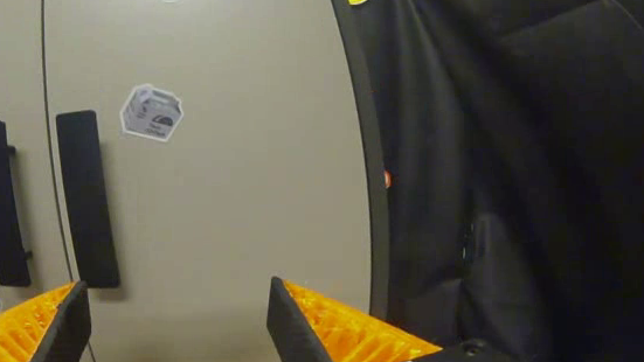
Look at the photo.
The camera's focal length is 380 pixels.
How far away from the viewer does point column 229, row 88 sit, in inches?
10 in
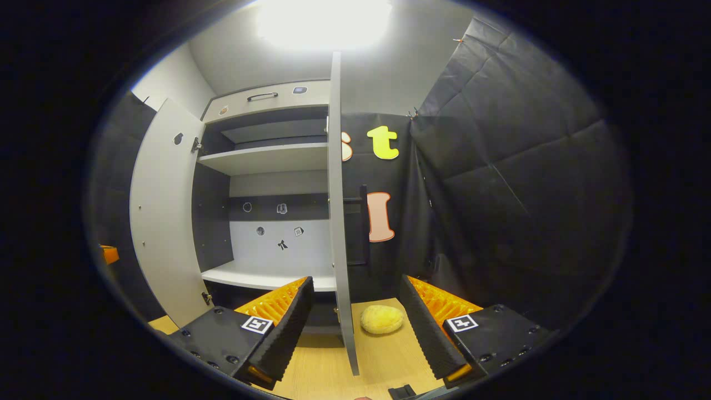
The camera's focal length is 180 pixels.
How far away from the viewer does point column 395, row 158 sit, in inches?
42 in
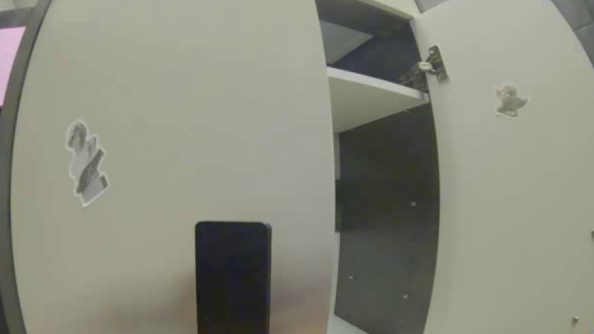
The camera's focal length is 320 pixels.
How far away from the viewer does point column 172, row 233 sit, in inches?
9 in
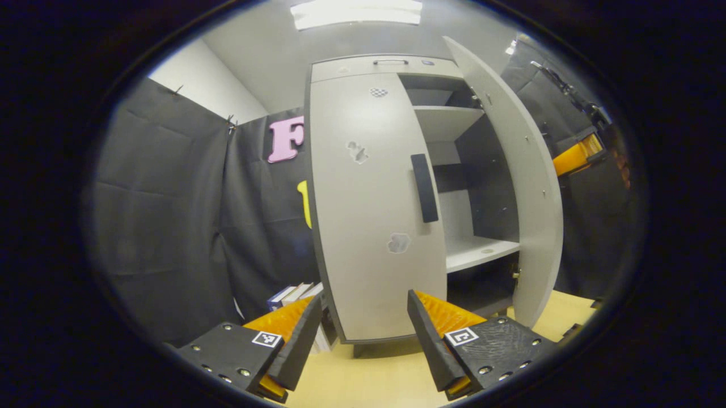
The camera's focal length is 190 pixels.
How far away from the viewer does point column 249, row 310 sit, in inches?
31 in
